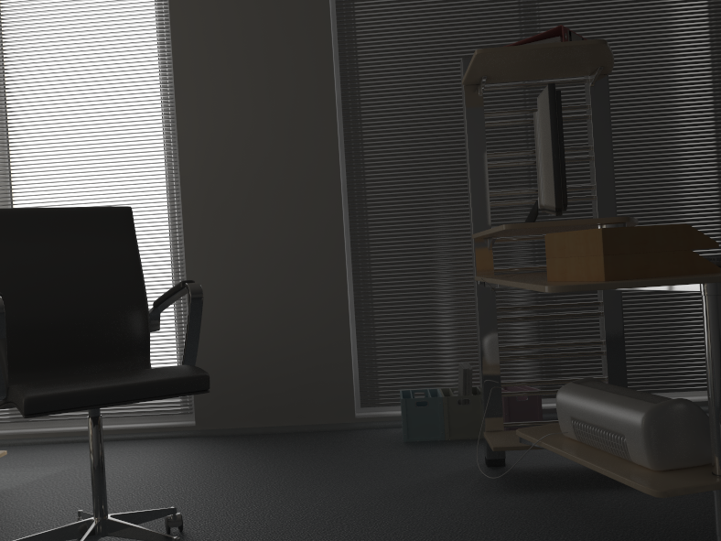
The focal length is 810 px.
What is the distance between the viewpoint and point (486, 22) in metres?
4.03

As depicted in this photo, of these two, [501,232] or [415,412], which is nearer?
[501,232]

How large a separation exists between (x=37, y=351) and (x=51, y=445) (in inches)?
70.6

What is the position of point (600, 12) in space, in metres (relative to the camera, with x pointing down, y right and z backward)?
(-1.26, 1.17, -4.02)

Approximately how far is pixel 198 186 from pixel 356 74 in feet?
3.17

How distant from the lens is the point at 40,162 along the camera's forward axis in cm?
422

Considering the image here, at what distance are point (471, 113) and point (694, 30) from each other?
5.21 feet

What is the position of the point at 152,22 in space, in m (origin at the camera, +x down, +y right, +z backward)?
(-1.27, -1.06, -4.10)

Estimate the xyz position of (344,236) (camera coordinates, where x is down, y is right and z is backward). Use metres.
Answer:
(-0.17, -0.08, -4.04)

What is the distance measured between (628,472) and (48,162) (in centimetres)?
328

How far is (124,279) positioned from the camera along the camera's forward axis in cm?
257

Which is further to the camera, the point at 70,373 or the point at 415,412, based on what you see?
the point at 415,412

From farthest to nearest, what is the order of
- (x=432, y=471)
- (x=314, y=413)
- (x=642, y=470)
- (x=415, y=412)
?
(x=314, y=413), (x=415, y=412), (x=432, y=471), (x=642, y=470)

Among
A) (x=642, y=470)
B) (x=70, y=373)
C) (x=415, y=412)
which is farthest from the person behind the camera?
(x=415, y=412)

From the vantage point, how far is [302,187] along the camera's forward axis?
3996 mm

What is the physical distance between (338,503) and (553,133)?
4.57 ft

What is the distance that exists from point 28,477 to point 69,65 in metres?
2.14

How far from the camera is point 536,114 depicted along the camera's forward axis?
252cm

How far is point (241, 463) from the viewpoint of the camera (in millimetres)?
3388

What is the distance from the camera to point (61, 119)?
13.4 feet

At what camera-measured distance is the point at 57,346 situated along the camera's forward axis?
2.43 metres

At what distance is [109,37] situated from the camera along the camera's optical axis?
13.4 ft

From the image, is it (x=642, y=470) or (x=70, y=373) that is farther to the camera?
(x=70, y=373)
